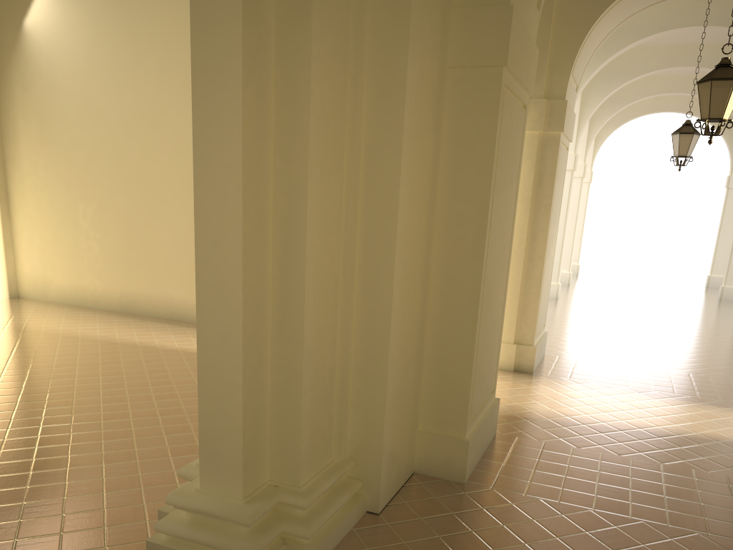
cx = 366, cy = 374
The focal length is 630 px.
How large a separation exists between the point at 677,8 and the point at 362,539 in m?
13.0

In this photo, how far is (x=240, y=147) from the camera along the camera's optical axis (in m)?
3.66

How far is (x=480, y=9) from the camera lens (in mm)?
4891

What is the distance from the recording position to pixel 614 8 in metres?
8.65

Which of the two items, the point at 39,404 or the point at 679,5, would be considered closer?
the point at 39,404

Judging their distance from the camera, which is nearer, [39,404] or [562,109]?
[39,404]

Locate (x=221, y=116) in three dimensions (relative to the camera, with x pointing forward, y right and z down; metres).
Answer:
(3.66, -0.85, -1.51)

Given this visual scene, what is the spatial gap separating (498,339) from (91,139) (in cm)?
964

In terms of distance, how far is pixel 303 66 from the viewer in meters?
3.76

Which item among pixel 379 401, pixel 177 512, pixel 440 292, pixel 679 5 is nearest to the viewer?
pixel 177 512

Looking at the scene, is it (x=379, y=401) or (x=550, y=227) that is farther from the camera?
(x=550, y=227)

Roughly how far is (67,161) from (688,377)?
1219 cm

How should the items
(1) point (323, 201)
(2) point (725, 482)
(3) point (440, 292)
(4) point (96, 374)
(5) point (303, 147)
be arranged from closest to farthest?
(5) point (303, 147)
(1) point (323, 201)
(3) point (440, 292)
(2) point (725, 482)
(4) point (96, 374)

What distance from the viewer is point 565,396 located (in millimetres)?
8766

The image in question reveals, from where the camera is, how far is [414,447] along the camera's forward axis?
5.92 metres

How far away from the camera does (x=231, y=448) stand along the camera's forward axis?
4.20 metres

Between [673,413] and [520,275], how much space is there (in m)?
2.94

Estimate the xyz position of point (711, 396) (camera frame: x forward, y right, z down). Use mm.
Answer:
(9156, 5034, 311)

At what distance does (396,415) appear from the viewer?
5.22m

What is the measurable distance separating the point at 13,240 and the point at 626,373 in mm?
12668

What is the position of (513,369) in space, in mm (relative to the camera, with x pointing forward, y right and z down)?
(9933, 2331, -93)

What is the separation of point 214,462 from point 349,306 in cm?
151

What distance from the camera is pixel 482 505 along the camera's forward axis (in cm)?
545
